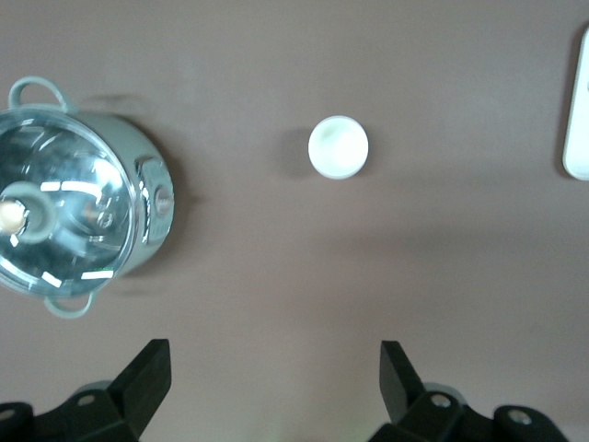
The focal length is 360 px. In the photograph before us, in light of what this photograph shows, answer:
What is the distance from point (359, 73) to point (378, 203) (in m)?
0.196

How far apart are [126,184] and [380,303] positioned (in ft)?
1.383

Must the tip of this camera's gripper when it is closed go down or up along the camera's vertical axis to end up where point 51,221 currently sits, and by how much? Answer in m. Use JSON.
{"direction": "up", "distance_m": 0.066}

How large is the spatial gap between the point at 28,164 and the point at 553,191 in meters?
0.764

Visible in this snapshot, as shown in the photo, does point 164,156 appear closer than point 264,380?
Yes

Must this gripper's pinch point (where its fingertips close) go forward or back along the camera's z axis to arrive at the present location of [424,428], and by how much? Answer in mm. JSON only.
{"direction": "back", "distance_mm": 70}

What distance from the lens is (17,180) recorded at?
48.6cm

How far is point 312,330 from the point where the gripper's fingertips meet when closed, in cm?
46.1

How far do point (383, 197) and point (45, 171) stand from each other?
0.499m

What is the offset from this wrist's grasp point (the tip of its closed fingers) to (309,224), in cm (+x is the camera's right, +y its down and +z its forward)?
(3.0, -6.3, 40.5)

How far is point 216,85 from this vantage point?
20.85 inches

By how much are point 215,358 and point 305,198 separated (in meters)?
0.326

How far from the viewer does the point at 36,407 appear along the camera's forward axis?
2.194 feet

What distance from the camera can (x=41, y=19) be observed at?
1.710ft

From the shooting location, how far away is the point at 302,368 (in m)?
0.625

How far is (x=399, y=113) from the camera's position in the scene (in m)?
0.527

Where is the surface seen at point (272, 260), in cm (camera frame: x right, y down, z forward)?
(-4.0, 5.7, 58.5)

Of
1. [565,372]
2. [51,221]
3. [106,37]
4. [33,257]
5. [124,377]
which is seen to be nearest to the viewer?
[124,377]

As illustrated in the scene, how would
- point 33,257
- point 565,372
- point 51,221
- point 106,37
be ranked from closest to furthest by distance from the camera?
point 51,221
point 33,257
point 106,37
point 565,372

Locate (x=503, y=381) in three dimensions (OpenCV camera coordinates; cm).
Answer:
(35.8, 27.1, 61.2)

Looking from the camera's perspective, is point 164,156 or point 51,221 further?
point 164,156

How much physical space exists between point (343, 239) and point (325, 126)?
0.189m

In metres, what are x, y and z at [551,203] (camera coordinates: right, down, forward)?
(0.392, -0.034, 0.544)

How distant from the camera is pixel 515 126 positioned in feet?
1.715

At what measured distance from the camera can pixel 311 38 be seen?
510 mm

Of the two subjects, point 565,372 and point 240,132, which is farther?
point 565,372

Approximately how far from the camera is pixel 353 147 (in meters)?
0.470
